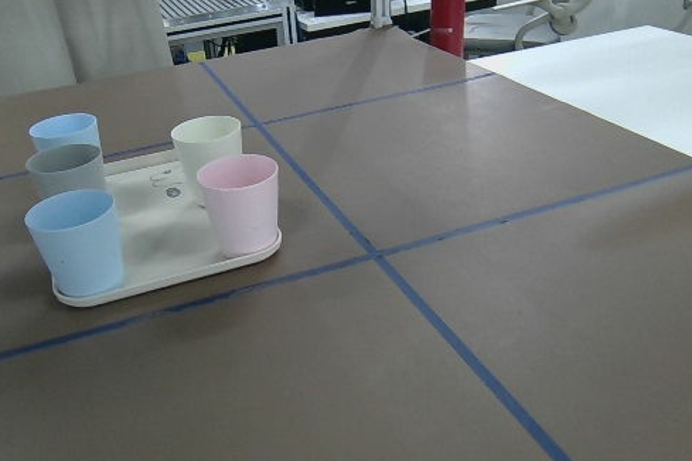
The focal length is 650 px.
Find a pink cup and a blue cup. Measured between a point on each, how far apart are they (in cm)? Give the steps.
Pink cup: at (255, 219), depth ~ 60.3 cm
Blue cup: at (91, 248), depth ~ 55.9 cm
Offset across the image ~ 14.0 cm
Depth offset = 60.3 - 55.9 = 4.4 cm
Total distance = sqrt(offset across the image**2 + depth offset**2) = sqrt(14.0**2 + 4.4**2) = 14.7 cm
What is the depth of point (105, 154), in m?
0.904
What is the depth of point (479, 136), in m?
0.835
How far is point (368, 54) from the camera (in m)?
1.208
